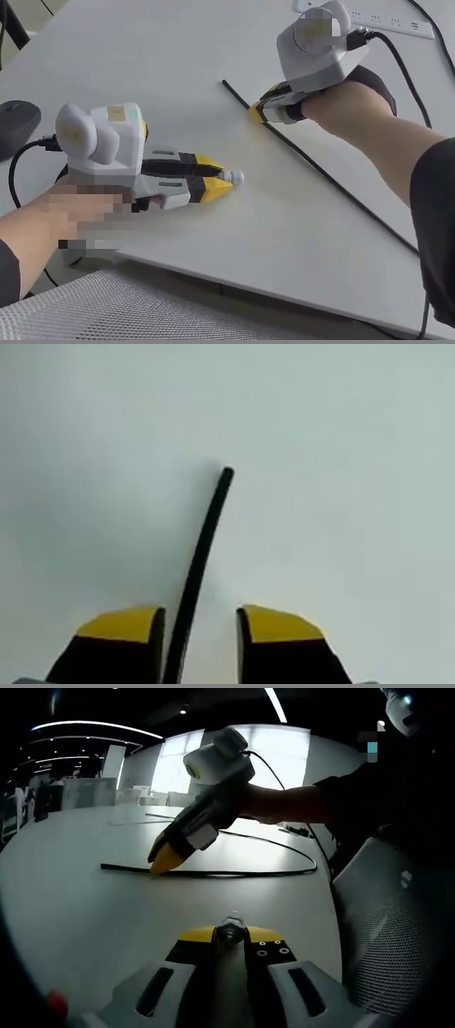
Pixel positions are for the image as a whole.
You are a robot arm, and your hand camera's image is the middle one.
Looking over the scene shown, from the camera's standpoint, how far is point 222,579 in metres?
0.147

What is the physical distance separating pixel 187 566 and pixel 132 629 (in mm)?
56

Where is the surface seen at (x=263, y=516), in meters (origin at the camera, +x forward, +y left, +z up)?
(0.167, -0.018, -0.002)

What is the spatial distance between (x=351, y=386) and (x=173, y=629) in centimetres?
22.1

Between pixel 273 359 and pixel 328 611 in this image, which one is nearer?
pixel 328 611

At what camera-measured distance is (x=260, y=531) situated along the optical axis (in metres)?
0.163

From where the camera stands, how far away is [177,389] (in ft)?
0.703

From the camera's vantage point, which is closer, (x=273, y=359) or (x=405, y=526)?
(x=405, y=526)

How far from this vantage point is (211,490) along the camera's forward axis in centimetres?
17.2

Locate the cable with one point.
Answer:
(202, 545)

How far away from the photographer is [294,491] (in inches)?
7.01

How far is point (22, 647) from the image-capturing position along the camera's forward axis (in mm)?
114

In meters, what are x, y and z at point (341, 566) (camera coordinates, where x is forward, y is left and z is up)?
(0.157, -0.055, -0.027)

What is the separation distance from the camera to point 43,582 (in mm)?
132

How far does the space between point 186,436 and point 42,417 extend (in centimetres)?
9.5

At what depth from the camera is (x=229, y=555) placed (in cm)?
15.4

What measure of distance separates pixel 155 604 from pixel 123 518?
0.045m

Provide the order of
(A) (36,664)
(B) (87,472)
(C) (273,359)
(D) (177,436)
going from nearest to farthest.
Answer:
(A) (36,664), (B) (87,472), (D) (177,436), (C) (273,359)
